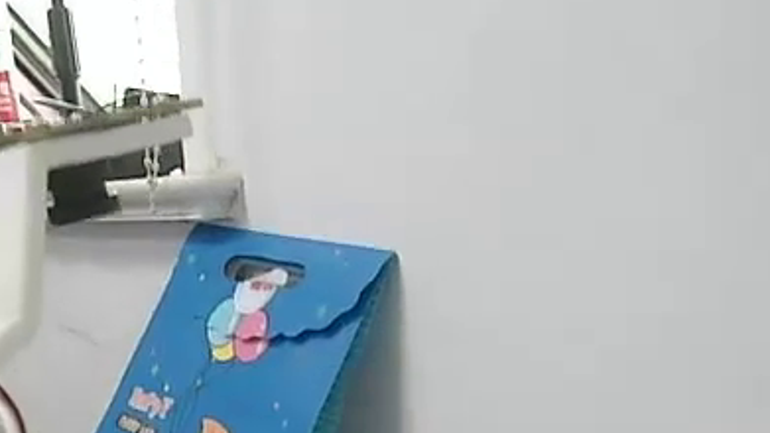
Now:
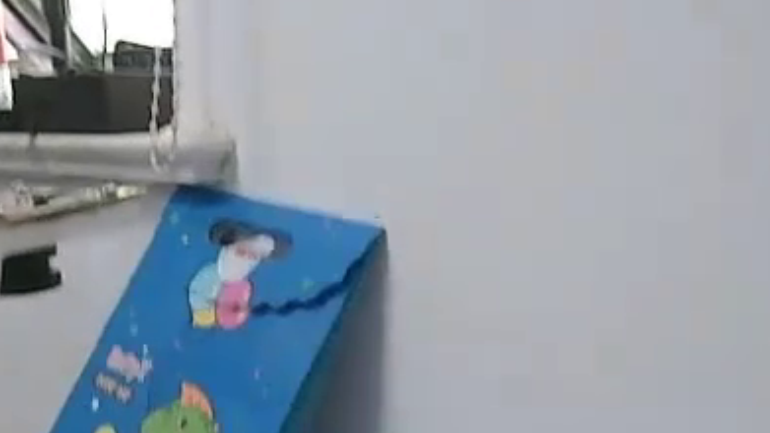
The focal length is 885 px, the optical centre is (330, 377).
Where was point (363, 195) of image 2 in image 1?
[372, 222]
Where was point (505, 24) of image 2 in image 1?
[500, 44]
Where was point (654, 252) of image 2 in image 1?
[665, 258]
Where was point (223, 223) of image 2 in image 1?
[237, 259]
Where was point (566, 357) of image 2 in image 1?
[584, 369]
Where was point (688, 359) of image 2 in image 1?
[707, 362]
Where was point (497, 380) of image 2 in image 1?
[516, 397]
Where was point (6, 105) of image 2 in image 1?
hidden
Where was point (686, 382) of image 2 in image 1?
[707, 386]
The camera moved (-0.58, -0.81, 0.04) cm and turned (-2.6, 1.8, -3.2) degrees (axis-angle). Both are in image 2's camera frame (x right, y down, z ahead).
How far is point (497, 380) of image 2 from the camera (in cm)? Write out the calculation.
Same point in image 1: (516, 397)
Lens distortion: small
Corrected for the turn = (516, 397) rotated by (2.6, -1.8, 3.2) degrees = (487, 366)
Parallax in y = 366 - 380 = -14 px
Pixels from centre = 366 - 377 = -11 px
Depth = (focal length · move down - pixels from centre · move ahead) / parallax = (885 · (-0.81) - (-11) · 0.04) / (-14) = (-716.85 - (-0.44)) / (-14) = -716.41 / (-14) = 51.2 cm
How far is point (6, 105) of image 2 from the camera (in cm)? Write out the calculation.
Same point in image 1: hidden, so can't triangulate
Estimated depth ≈ 78.0 cm
